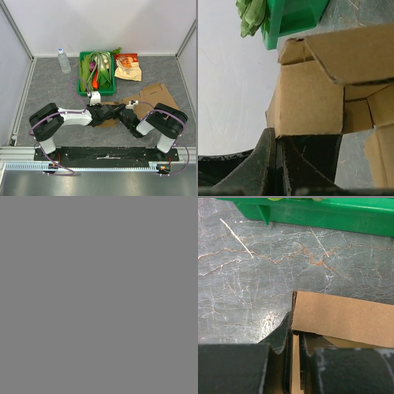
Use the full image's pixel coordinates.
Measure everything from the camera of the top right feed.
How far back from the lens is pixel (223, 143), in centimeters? About 72.7 cm.
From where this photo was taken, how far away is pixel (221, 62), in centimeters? About 75.8 cm.
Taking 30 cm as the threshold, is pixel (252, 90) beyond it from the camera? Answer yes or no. Yes.
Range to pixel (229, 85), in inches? About 29.6 in.
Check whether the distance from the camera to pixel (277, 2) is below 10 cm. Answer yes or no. No.
